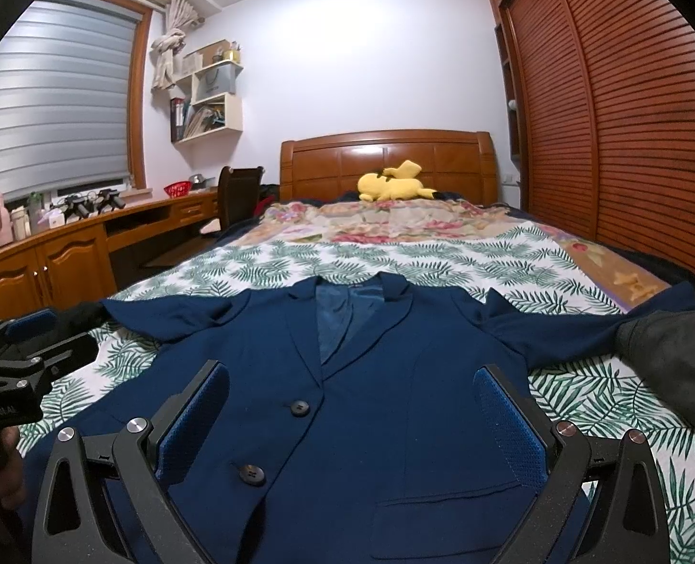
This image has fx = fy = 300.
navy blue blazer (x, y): (384, 392)
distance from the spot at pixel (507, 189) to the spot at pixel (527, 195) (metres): 0.4
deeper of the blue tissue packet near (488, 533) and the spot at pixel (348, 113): no blue tissue packet in this image
